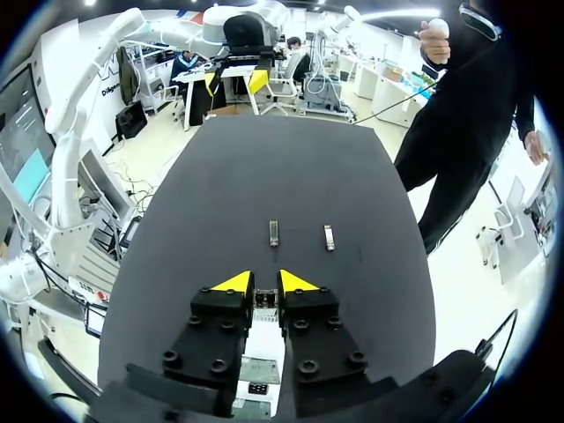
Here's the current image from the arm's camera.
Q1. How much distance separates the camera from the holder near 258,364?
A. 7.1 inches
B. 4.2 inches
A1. A

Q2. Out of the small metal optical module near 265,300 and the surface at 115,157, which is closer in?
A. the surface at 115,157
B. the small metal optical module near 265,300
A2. B

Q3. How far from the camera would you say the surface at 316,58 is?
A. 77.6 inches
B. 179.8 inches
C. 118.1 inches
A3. A

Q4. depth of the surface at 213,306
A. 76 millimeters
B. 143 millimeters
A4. A

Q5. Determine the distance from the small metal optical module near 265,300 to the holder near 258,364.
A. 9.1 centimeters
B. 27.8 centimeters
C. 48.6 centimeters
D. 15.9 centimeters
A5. D

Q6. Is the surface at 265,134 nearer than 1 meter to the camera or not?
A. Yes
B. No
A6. A

